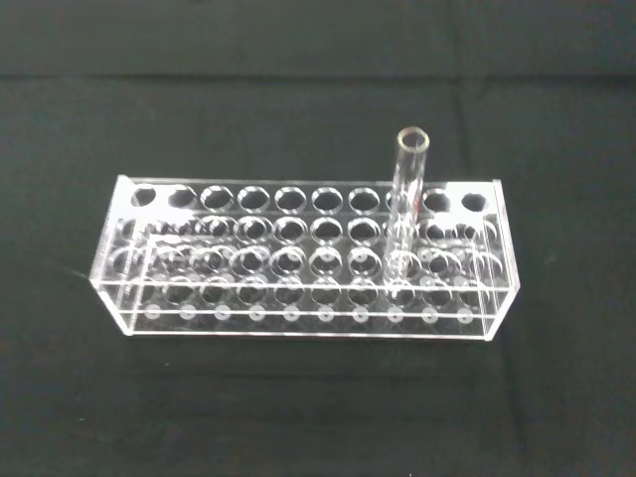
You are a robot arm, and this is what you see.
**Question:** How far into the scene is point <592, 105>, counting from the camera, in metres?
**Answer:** 0.532m

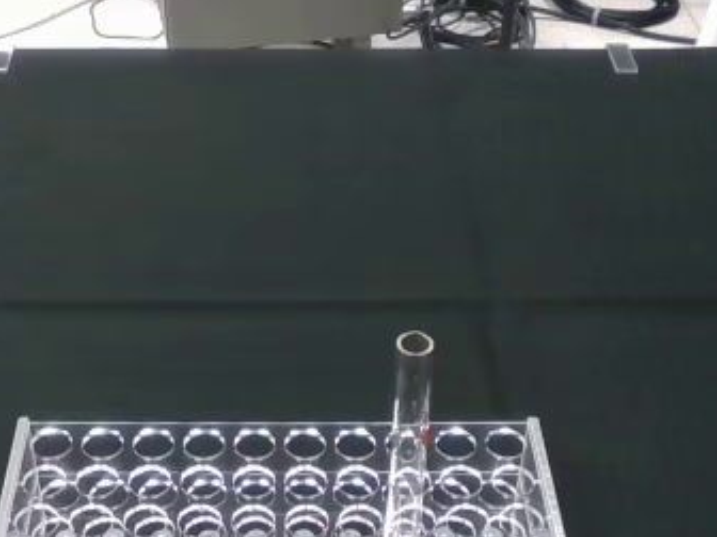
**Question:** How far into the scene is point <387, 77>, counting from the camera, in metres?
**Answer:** 1.042m

